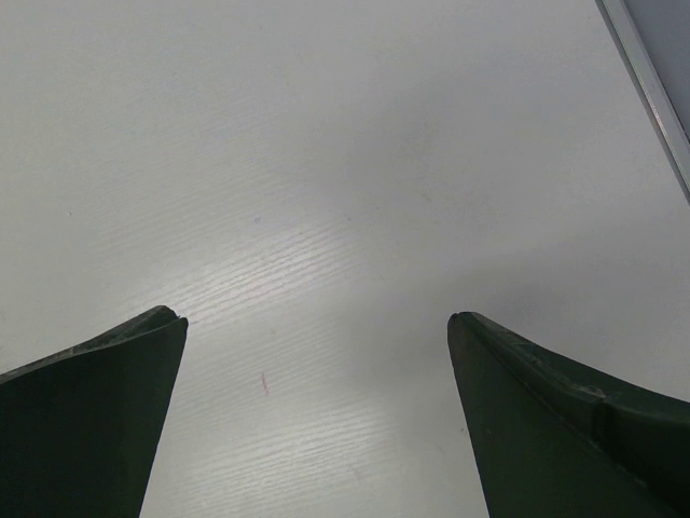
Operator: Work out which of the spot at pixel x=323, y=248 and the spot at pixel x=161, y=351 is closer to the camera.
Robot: the spot at pixel x=161, y=351
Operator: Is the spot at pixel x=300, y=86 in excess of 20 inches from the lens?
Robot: no
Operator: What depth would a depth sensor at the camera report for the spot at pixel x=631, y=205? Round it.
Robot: about 12 inches
